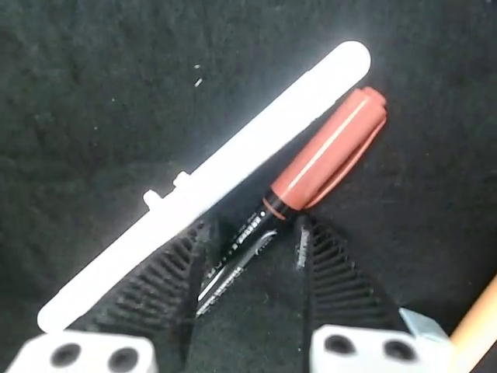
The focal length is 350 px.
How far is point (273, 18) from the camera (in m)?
0.099
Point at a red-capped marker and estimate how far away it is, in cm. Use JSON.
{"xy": [326, 151], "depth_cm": 11.0}
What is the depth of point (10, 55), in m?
0.104
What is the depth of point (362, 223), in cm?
11.9
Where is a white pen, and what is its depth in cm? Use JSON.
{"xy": [234, 166], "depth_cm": 11.1}
